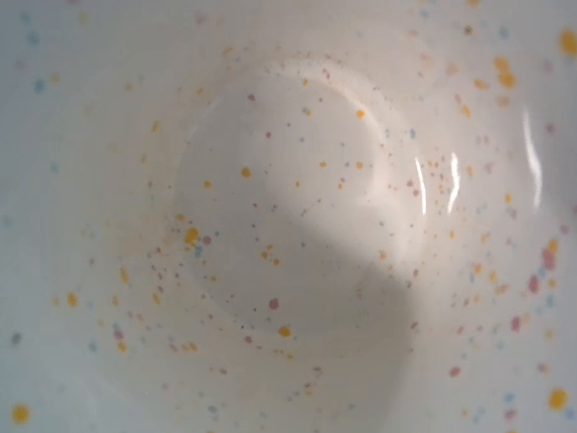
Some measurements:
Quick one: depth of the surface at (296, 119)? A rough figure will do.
0.12 m from the camera.
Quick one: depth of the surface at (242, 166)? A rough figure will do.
0.12 m from the camera.
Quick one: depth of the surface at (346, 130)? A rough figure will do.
0.12 m from the camera.
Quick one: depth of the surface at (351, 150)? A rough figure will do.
0.12 m from the camera.
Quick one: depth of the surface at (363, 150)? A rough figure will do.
0.12 m from the camera.
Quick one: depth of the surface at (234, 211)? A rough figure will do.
0.12 m from the camera.
